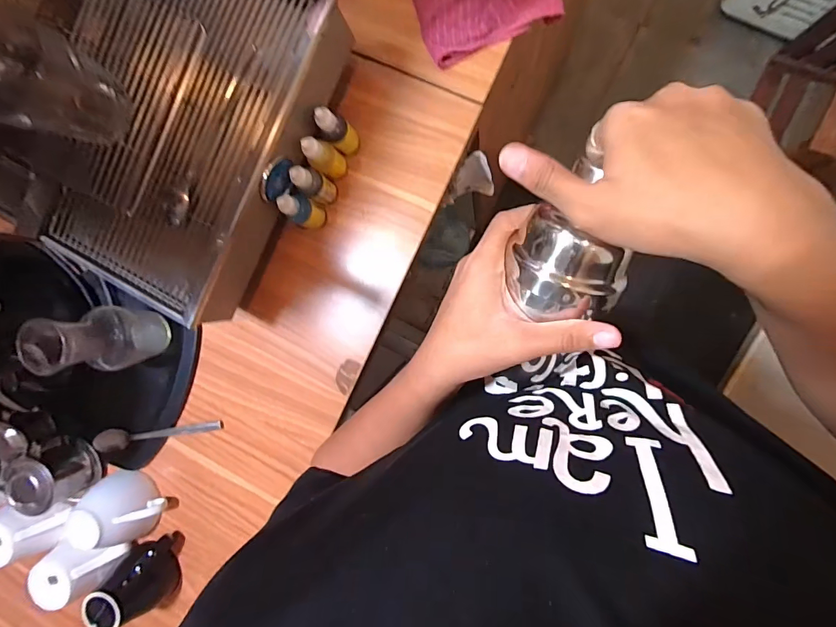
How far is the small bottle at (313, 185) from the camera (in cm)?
42.3
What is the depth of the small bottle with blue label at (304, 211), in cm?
42.4
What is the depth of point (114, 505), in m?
0.455
